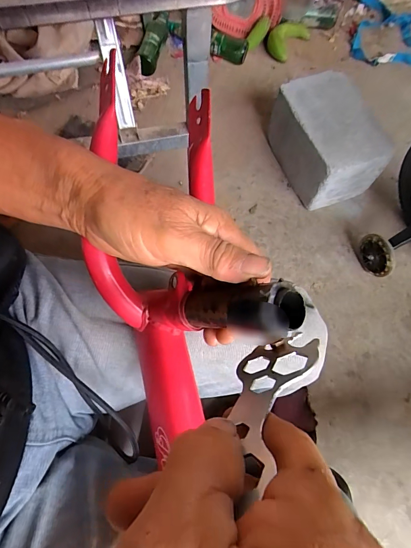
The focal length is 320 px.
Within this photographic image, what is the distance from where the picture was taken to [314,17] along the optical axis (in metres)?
1.043

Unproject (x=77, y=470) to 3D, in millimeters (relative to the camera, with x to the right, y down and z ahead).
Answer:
(-126, 193, 319)

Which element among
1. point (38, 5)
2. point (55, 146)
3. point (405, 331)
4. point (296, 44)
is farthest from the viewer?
point (296, 44)

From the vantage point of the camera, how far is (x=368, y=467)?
0.706 meters

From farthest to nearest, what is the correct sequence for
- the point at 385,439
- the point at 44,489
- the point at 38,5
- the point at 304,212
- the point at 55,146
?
the point at 304,212 → the point at 385,439 → the point at 38,5 → the point at 44,489 → the point at 55,146

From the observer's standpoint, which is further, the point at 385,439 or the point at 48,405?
the point at 385,439

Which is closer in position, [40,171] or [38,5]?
[40,171]

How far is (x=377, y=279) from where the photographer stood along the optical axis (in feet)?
2.748

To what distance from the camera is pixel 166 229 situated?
180mm

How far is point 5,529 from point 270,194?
0.866 m

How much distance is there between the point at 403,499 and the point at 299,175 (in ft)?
2.551

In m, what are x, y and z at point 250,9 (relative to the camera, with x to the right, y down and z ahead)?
(0.144, -0.847, 1.035)

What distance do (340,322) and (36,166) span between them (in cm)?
76.2

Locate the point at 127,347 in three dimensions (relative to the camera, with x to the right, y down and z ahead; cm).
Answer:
(-7.7, 7.3, 31.9)

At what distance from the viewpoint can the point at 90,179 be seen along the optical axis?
0.196 m

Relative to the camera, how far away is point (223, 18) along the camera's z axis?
0.991m

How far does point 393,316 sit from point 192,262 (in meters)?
0.803

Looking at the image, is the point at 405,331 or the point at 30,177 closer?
the point at 30,177

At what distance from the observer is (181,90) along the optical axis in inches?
39.50

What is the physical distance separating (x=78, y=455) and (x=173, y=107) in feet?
3.153

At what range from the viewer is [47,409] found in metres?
0.303

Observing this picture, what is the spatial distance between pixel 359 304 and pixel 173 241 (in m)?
0.769

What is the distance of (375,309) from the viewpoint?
820 mm
